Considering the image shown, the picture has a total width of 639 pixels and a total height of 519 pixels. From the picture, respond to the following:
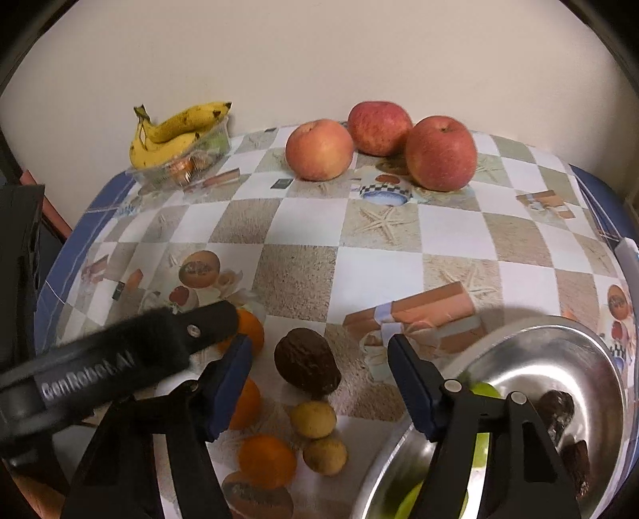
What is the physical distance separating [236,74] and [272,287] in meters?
0.349

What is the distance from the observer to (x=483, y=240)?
0.172 meters

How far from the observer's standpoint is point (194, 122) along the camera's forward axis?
0.261 m

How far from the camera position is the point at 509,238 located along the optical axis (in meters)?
0.167

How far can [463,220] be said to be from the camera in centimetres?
18.9

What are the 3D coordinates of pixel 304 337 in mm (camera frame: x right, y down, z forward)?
(-8, 37, 139)

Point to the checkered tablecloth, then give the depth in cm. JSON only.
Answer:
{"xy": [380, 256], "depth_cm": 18.4}

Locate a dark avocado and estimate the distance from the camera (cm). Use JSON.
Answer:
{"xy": [306, 362], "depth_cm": 13.3}

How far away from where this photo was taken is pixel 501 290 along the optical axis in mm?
147

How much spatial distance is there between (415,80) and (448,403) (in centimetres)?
37.2

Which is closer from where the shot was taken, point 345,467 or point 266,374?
point 345,467

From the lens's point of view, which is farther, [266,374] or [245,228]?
[245,228]

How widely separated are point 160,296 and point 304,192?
183 millimetres

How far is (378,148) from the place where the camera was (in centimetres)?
24.9

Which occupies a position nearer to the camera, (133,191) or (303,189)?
(303,189)

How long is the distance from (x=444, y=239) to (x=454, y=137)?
0.099m

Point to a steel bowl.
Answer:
(526, 363)

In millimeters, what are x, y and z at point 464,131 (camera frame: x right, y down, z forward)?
(139, -135, 173)

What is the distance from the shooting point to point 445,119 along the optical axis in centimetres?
18.1

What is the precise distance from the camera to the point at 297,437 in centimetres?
13.2
